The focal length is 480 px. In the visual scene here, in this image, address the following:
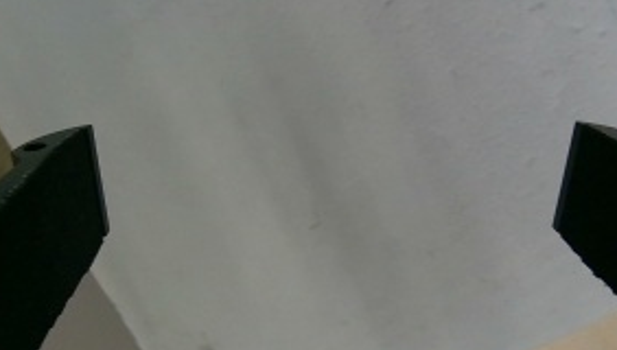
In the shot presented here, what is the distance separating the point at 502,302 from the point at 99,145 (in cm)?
19.3

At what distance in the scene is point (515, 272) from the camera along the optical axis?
0.22m

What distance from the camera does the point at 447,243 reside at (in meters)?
0.22

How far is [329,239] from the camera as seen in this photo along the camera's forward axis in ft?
0.70

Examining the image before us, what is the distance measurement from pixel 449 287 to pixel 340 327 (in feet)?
0.17

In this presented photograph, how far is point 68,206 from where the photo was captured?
84mm

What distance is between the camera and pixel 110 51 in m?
0.19

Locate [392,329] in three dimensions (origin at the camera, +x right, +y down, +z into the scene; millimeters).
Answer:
(38, 70, 226)

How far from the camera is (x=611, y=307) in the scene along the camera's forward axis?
23.0 centimetres

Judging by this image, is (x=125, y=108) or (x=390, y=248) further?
(x=390, y=248)

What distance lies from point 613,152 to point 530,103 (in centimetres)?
12.9

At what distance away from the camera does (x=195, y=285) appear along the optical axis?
21.5 centimetres

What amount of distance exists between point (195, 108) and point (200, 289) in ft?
0.27

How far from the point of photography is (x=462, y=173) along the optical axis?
0.21 metres

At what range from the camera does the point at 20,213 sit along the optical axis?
70 mm

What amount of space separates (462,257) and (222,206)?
0.360 feet

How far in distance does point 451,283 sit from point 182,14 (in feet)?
0.55

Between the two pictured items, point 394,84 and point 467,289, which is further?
point 467,289

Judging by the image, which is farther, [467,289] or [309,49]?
[467,289]

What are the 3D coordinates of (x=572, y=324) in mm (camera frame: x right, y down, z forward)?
(121, 69, 231)

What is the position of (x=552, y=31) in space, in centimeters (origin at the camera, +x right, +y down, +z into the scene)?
(10.1, -6.0, 19.9)
